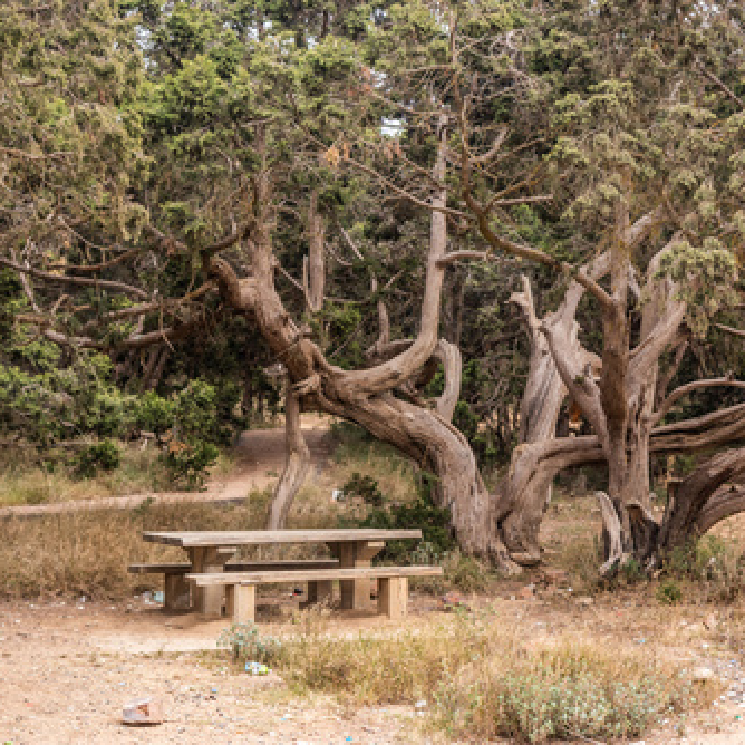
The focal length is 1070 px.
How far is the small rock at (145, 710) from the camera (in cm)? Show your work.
Opposite edges: (121, 713), (164, 711)
Real span ≈ 21.9 cm
Span in pixels = √((164 − 121)² + (713 − 711)²) = 43 px
Depth = focal length × real span / span in pixels = 1070 × 21.9 / 43 = 545.0 cm
